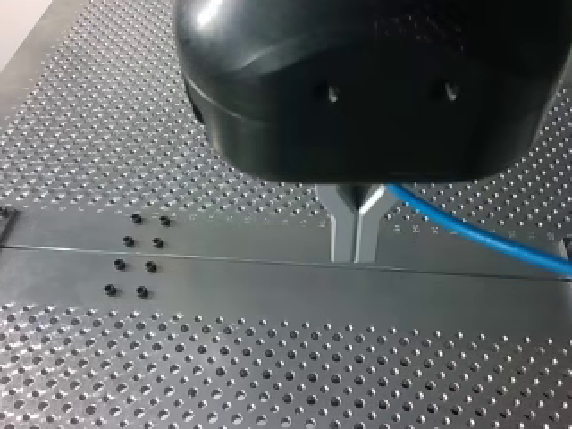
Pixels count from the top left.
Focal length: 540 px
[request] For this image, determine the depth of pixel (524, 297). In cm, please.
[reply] 50.9
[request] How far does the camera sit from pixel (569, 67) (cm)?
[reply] 75.7
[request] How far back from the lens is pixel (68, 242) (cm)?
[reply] 56.8
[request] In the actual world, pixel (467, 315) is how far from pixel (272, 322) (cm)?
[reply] 18.2
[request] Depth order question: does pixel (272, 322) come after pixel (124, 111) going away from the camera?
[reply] no
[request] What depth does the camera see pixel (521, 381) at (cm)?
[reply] 45.4
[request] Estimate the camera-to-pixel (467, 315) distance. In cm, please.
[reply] 49.8
